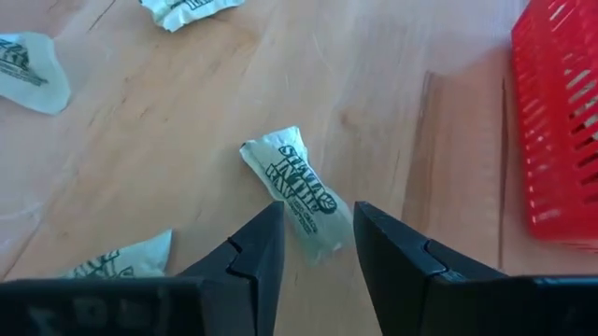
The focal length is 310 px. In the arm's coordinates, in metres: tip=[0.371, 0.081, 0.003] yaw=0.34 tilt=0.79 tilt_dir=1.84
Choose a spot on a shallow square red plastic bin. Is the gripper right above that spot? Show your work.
Shallow square red plastic bin: pixel (555, 31)
Where the gripper would land: (325, 219)
Offset right in the picture ≈ 0.103 m
Offset up in the picture ≈ 0.081 m
Picture right, in the arm's axes = (cos(yaw), sin(yaw)) = (cos(0.34), sin(0.34)) = (0.943, 0.333)
Picture up, in the arm's axes = (-sin(yaw), cos(yaw)) = (-0.333, 0.943)
Move = offset right × picture right + offset up × picture up = 0.103 × (0.943, 0.333) + 0.081 × (-0.333, 0.943) = (0.070, 0.111) m
Target = tip + move = (0.371, 0.081) + (0.070, 0.111) = (0.441, 0.192) m
Distance to move = √(0.070² + 0.111²) = 0.131 m
Lined up (within 0.02 m)? 0.131 ≥ 0.02, so no
